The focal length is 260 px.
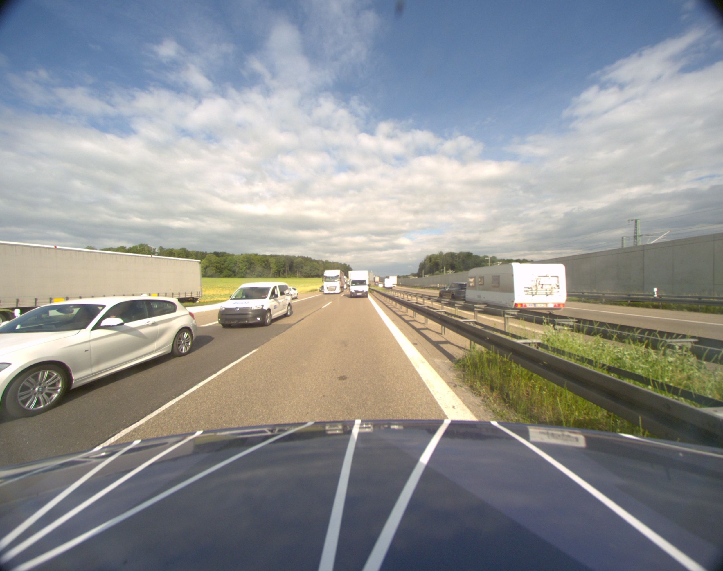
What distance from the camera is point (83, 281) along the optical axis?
587 inches

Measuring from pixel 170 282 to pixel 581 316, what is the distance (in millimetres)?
24373

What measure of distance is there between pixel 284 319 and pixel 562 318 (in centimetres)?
1125

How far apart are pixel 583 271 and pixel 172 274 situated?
24530 millimetres

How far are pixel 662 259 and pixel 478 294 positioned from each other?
1962cm

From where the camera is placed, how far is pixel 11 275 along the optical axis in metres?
12.3

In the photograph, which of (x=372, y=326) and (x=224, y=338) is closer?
(x=224, y=338)

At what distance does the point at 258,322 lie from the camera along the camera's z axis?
973 centimetres

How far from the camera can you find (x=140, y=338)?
482 cm

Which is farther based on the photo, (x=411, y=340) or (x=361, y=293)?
(x=361, y=293)

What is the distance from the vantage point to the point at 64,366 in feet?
11.7

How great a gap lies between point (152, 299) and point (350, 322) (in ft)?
53.0

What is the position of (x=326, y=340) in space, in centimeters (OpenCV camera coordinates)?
(-104, 165, 787)

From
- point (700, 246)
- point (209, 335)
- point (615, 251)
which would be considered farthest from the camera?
point (615, 251)

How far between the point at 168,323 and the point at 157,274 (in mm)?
17186

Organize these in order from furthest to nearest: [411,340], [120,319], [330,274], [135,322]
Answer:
[330,274] → [411,340] → [135,322] → [120,319]

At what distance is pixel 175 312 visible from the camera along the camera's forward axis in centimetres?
607

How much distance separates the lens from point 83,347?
384cm

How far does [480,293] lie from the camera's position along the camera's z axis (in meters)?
15.0

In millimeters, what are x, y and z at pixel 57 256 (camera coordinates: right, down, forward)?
(-16197, -1519, 13879)

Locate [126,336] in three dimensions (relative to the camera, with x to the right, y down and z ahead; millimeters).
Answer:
(-4092, 894, 4536)

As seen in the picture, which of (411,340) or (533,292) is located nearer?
(411,340)

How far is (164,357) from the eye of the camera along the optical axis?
5.42 meters
